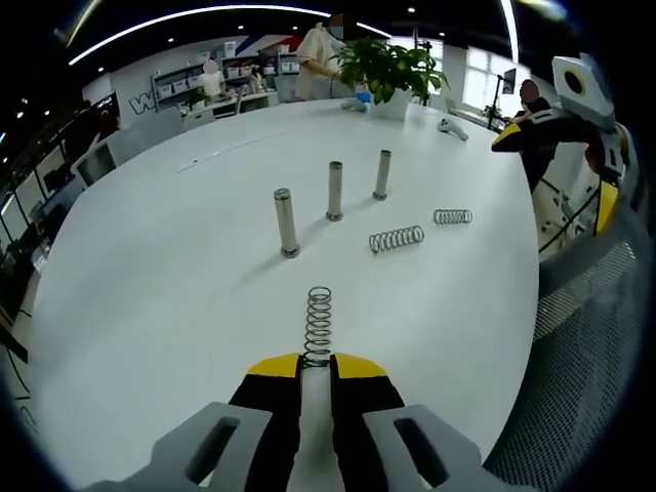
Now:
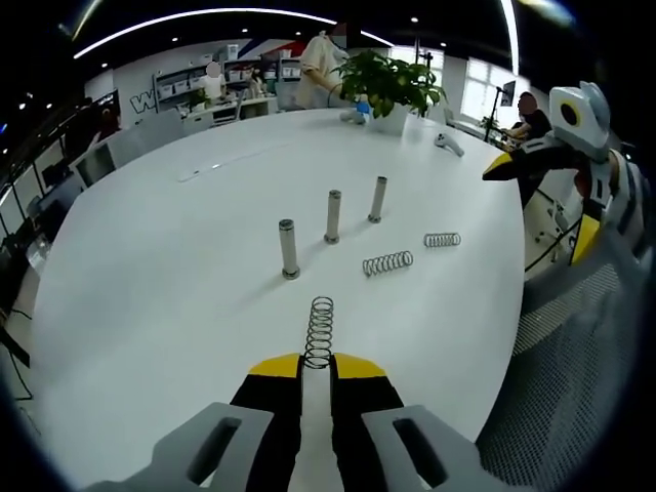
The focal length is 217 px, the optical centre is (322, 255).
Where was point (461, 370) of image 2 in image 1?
[481, 355]
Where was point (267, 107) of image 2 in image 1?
[267, 101]
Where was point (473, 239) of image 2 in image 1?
[483, 218]
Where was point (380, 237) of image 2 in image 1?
[387, 213]
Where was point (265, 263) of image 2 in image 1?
[263, 243]
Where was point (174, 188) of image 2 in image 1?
[173, 178]
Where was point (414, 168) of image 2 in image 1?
[418, 151]
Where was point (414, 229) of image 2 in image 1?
[422, 206]
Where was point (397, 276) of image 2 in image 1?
[406, 253]
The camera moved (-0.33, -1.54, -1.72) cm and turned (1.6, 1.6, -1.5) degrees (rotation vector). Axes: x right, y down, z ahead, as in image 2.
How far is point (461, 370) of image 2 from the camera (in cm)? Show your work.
Match in image 1: (481, 355)
Lens distortion: too large to triangulate
Estimated depth ≈ 13.3 cm
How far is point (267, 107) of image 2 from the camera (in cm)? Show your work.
Match in image 1: (267, 101)
Lens distortion: too large to triangulate
Estimated depth ≈ 274.5 cm
